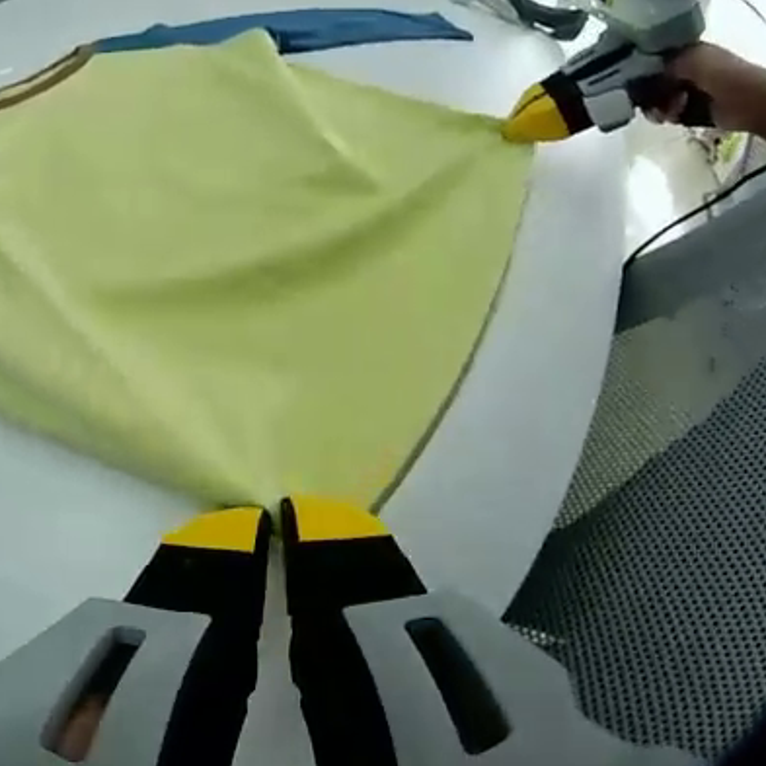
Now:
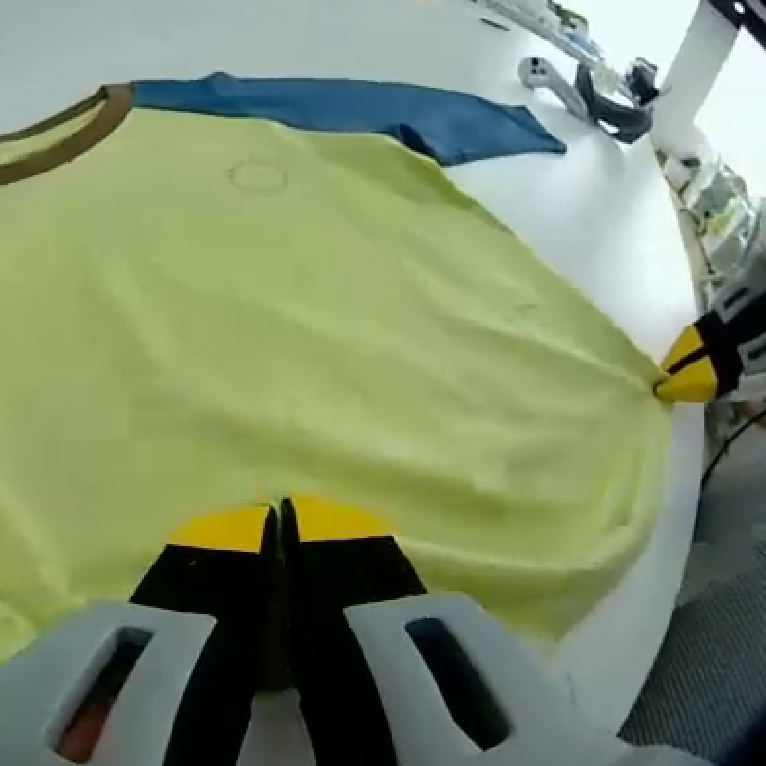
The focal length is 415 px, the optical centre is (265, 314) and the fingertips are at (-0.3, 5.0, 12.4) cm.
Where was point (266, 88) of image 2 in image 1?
[192, 28]
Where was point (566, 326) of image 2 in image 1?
[417, 122]
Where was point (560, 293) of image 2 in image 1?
[408, 105]
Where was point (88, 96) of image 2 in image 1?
[67, 55]
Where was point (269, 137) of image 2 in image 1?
[184, 52]
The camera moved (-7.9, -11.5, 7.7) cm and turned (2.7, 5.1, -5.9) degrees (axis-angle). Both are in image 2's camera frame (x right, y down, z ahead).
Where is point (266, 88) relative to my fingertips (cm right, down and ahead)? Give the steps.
Same point in image 1: (192, 28)
Lens distortion: too large to triangulate
Depth ≈ 26.9 cm
Right of the camera ≈ 0.0 cm
Down from the camera ≈ -16.4 cm
Offset = (right, down, depth) − fingertips = (0.0, -16.4, 26.9) − (-0.3, 5.0, 12.4) = (0.3, -21.4, 14.5) cm
If I closed now, would that point be between the fingertips? no
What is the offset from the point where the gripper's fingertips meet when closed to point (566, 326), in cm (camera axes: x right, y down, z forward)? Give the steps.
Same point in image 1: (417, 122)
Lens distortion: too large to triangulate
Depth ≈ 18.5 cm
Right of the camera ≈ 16.6 cm
Down from the camera ≈ 0.7 cm
Offset = (right, down, depth) − fingertips = (16.6, 0.7, 18.5) − (-0.3, 5.0, 12.4) = (16.9, -4.3, 6.1) cm
If I closed now, would that point be between the fingertips? no
